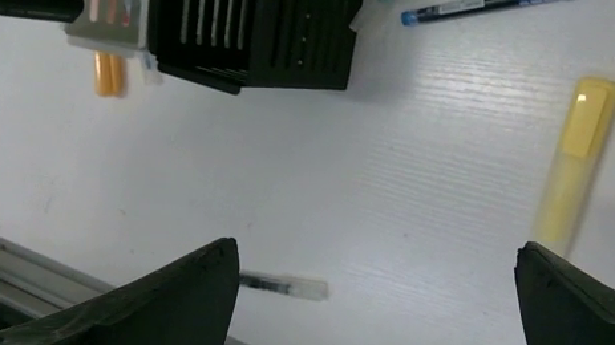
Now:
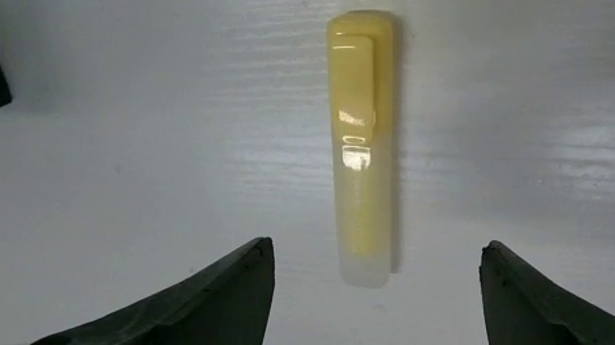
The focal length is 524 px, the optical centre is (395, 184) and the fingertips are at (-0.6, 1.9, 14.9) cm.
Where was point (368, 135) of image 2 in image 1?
[583, 150]
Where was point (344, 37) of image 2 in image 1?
[589, 87]
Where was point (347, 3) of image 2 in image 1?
[592, 71]
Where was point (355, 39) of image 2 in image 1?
[596, 88]
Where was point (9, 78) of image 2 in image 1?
[351, 76]
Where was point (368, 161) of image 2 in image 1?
[577, 168]
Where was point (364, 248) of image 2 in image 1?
[550, 233]
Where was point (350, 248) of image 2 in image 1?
[540, 229]
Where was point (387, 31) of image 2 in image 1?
out of view
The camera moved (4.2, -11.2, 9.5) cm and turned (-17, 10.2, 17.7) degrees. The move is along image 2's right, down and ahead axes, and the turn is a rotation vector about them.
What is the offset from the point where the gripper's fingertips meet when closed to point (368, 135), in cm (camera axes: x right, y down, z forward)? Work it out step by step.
In image 1: (583, 150)
Lens distortion: small
Without the rotation = (583, 150) rotated by (17, -10.2, -17.7) degrees = (450, -52)
Parallax in y = -52 - 135 = -187 px
Pixels from centre = -52 - 184 = -236 px
Depth = (focal length · move down - pixels from centre · move ahead) / parallax = (524 · (-11.2) - (-236) · 9.5) / (-187) = (-5868.8 - (-2242)) / (-187) = -3626.8 / (-187) = 19.4 cm
Right of the camera = (x - centre x) · depth / focal length = (368 - 395) · 19.4 / 524 = -1.0 cm
Down from the camera = (y - centre y) · depth / focal length = (135 - 184) · 19.4 / 524 = -1.8 cm
From the fingertips = (right, down, depth) - fingertips = (-1.0, -1.8, 19.4) - (-0.6, 1.9, 14.9) = (-0.4, -3.7, 4.5) cm
Between the fingers? no
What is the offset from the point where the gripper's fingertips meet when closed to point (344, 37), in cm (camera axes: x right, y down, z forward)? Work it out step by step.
In image 1: (589, 87)
Lens distortion: small
Without the rotation = (589, 87) rotated by (17, -10.2, -17.7) degrees = (440, -124)
Parallax in y = -124 - 37 = -161 px
Pixels from centre = -124 - 184 = -308 px
Depth = (focal length · move down - pixels from centre · move ahead) / parallax = (524 · (-11.2) - (-308) · 9.5) / (-161) = (-5868.8 - (-2926)) / (-161) = -2942.8 / (-161) = 18.3 cm
Right of the camera = (x - centre x) · depth / focal length = (344 - 395) · 18.3 / 524 = -1.8 cm
Down from the camera = (y - centre y) · depth / focal length = (37 - 184) · 18.3 / 524 = -5.1 cm
From the fingertips = (right, down, depth) - fingertips = (-1.8, -5.1, 18.3) - (-0.6, 1.9, 14.9) = (-1.2, -7.0, 3.4) cm
Between the fingers? no
